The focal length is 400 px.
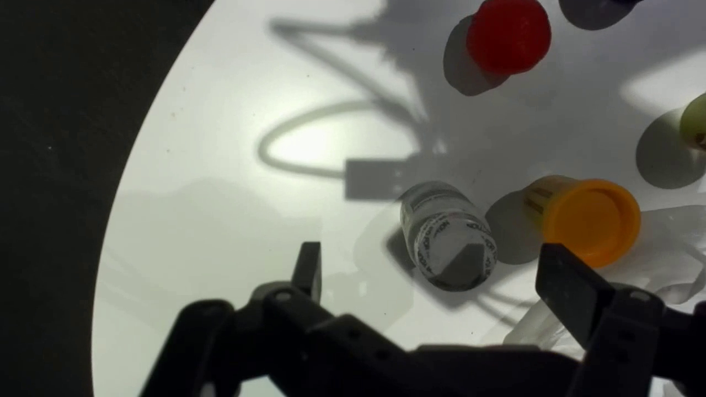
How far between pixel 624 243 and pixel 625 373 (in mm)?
179

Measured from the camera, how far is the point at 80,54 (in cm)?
100.1

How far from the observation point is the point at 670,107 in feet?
0.860

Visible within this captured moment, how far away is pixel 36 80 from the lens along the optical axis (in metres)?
1.020

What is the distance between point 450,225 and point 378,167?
93 mm

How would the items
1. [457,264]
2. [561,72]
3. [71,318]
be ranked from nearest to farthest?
[457,264] < [561,72] < [71,318]

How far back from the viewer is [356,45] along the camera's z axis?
0.855 feet

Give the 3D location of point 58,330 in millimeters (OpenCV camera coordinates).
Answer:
(-878, 384, 1200)

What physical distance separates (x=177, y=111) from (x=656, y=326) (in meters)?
0.278

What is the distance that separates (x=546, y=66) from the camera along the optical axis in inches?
10.21

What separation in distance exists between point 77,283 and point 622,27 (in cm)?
137.0

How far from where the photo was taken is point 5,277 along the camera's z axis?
1.166m

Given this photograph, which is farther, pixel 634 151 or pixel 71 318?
pixel 71 318

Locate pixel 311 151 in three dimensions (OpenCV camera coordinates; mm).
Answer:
(-30, -34, 279)

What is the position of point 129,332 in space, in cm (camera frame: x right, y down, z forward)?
(-17.8, 10.4, 32.0)

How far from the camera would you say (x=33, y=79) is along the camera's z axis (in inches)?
40.15

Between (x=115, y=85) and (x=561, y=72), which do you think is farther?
(x=115, y=85)

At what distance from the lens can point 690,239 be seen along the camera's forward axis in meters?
0.243

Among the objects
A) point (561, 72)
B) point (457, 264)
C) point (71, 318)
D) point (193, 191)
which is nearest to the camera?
point (457, 264)

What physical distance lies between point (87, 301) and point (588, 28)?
1.362 metres

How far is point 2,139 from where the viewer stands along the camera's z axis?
41.78 inches

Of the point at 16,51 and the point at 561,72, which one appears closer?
the point at 561,72

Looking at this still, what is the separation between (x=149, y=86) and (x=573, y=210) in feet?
3.462
